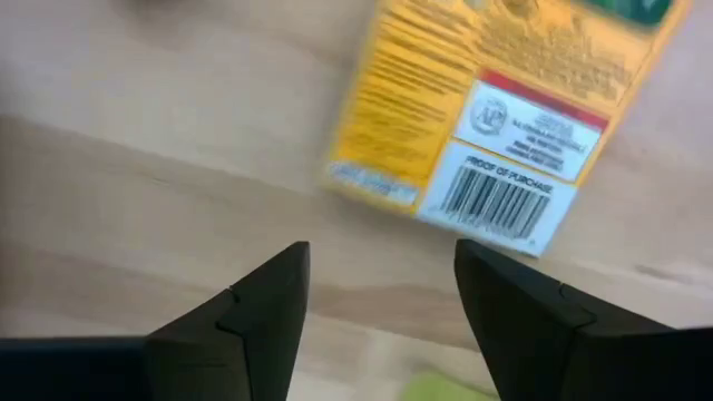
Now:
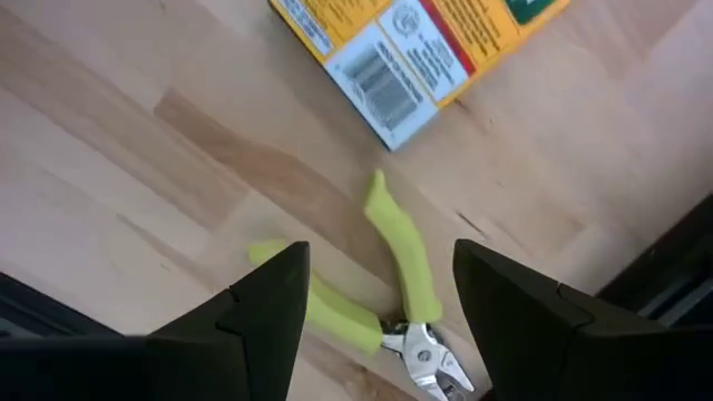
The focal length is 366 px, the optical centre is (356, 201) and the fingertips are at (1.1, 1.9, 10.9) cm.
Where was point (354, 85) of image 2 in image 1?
[461, 216]
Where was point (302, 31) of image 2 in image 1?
[373, 197]
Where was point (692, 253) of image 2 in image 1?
out of view
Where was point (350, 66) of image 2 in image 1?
[445, 199]
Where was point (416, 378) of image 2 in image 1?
out of view
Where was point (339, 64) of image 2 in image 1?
[431, 204]
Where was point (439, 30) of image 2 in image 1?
[536, 103]
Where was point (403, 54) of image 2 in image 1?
[504, 153]
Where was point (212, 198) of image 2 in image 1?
[336, 352]
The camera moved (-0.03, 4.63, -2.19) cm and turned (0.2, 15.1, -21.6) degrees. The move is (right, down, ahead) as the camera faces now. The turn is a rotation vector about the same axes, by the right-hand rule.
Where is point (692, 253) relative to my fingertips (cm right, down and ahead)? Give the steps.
In image 1: out of view, so can't triangulate
Estimated depth ≈ 17.6 cm
Right of the camera ≈ 16.4 cm
Down from the camera ≈ 2.5 cm
From the fingertips = (right, down, depth) − fingertips = (16.4, 2.5, 17.6) − (1.1, 1.9, 10.9) = (15.3, 0.6, 6.7) cm
Between the fingers? no
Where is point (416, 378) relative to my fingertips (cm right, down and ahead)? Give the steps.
In image 1: out of view, so can't triangulate
Estimated depth ≈ 19.0 cm
Right of the camera = (x − centre x) × depth / focal length = (416 − 356) × 19.0 / 366 = 3.1 cm
Down from the camera = (y − centre y) × depth / focal length = (378 − 201) × 19.0 / 366 = 9.2 cm
From the fingertips = (right, down, depth) − fingertips = (3.1, 9.2, 19.0) − (1.1, 1.9, 10.9) = (2.0, 7.3, 8.1) cm
Between the fingers? no
